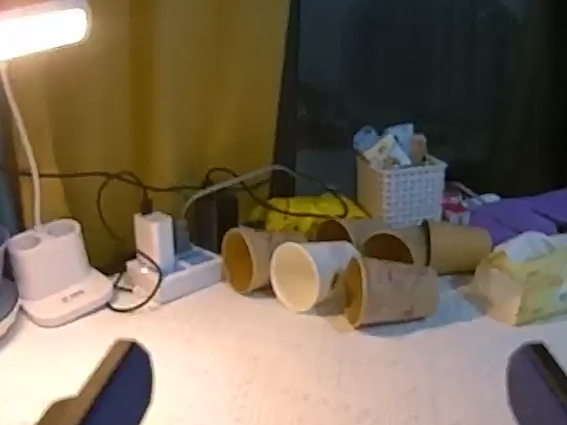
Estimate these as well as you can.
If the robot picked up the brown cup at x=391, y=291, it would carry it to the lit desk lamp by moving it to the left in the frame.
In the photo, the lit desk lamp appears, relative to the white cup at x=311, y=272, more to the left.
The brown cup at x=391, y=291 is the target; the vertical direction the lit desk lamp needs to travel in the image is down.
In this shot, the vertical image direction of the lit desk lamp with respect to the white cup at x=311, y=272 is up.
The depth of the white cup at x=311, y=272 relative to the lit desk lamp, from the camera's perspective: farther.
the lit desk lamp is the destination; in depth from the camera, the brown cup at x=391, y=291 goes closer
